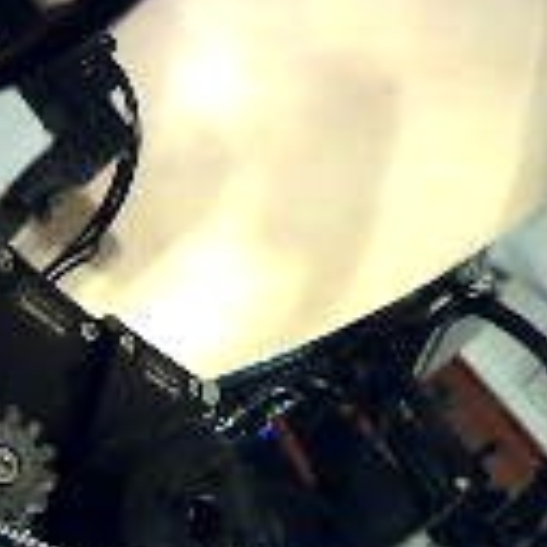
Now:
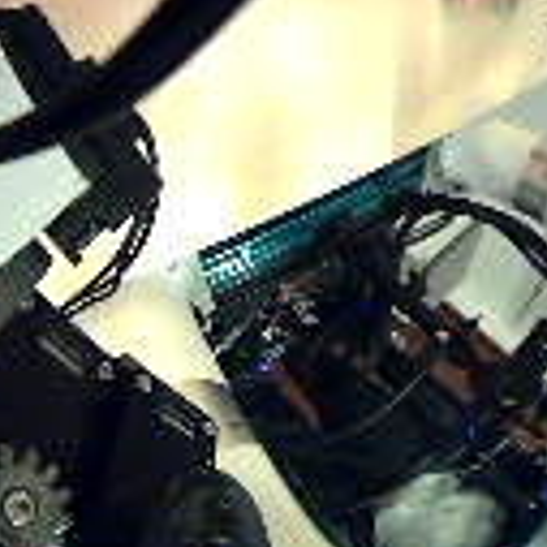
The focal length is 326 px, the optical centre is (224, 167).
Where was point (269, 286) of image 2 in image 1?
[282, 378]
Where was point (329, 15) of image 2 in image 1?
[413, 130]
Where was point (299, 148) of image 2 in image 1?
[343, 286]
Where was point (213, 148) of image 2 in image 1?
[235, 299]
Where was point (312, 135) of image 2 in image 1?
[361, 271]
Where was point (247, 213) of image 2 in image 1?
[269, 351]
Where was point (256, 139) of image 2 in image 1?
[292, 285]
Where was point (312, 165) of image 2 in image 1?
[354, 299]
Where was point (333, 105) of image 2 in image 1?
[394, 236]
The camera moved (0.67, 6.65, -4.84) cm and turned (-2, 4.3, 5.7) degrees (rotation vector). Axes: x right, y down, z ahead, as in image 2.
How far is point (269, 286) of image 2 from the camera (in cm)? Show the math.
In image 1: (282, 378)
Lens distortion: too large to triangulate
Depth by eye ≈ 36.0 cm
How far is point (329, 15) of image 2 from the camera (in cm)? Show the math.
In image 1: (413, 130)
Lens distortion: too large to triangulate
Depth by eye ≈ 18.8 cm
